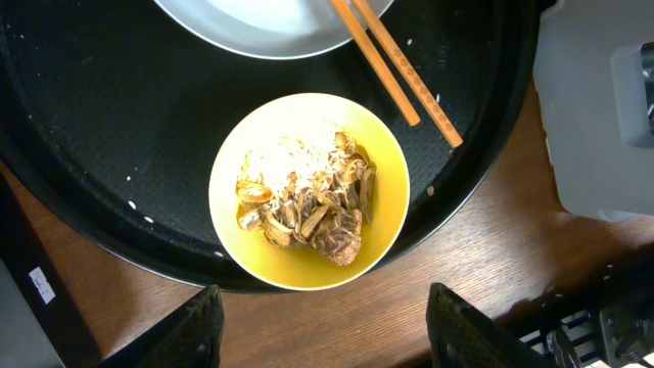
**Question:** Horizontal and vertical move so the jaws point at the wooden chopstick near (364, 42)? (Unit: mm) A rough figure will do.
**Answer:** right 23, then up 61

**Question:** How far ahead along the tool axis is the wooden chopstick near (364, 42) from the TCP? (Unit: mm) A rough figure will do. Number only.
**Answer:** 152

